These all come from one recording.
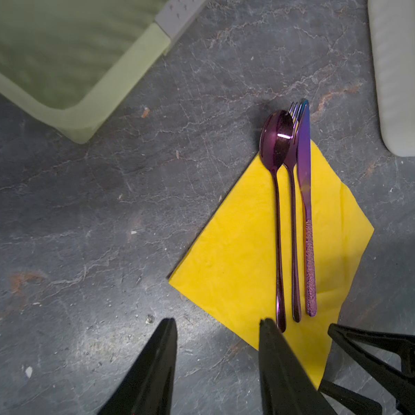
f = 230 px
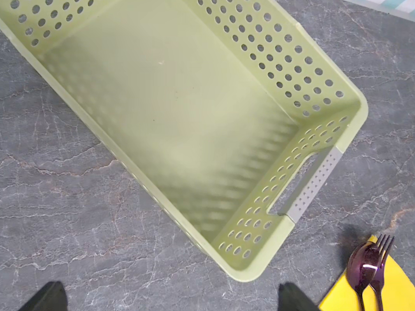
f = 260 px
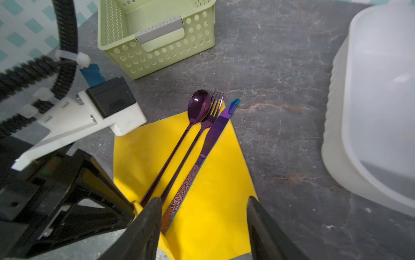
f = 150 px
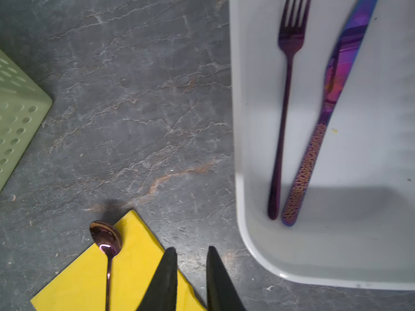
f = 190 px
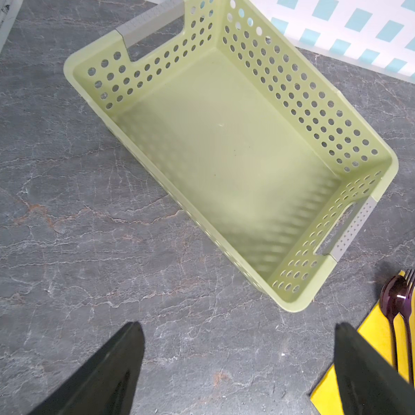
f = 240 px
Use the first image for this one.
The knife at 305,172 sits 21 centimetres from the gripper's fingertips.
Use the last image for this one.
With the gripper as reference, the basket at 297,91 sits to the right.
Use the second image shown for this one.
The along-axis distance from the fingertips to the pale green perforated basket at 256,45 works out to 25 centimetres.
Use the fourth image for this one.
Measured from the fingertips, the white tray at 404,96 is 23 centimetres away.
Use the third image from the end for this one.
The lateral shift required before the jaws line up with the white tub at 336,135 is 14 centimetres right.
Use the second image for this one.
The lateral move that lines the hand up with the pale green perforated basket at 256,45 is 10 centimetres right.
